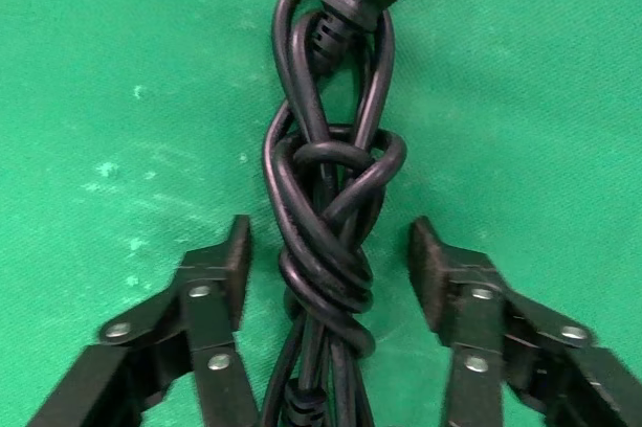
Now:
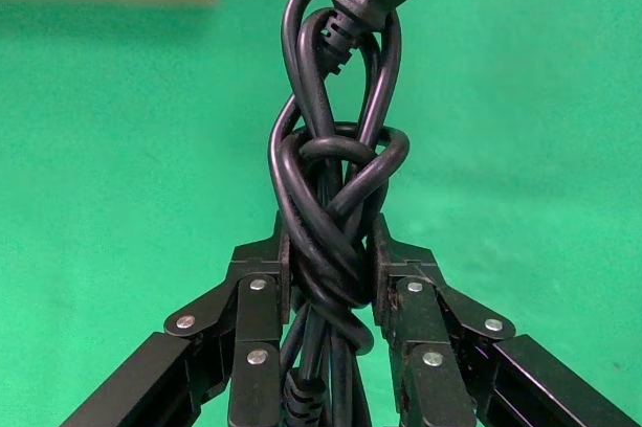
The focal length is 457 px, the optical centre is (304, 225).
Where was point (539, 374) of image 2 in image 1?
on the gripper
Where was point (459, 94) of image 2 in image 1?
out of view
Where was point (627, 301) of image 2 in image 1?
[566, 271]
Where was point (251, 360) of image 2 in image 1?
on the gripper
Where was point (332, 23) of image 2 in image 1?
moved
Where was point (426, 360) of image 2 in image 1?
on the gripper
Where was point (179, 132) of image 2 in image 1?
out of view
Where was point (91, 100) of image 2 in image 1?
out of view
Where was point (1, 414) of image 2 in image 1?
out of view
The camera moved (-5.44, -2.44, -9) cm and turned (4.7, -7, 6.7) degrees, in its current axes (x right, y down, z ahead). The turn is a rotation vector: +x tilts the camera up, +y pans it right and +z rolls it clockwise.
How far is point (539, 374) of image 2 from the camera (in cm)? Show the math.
Match in image 1: it moves with the camera, so can't triangulate
Depth by eye ~ 9.7 cm
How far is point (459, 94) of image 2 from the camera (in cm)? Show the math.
Match in image 1: out of view, so can't triangulate
Depth by eye ~ 25.3 cm
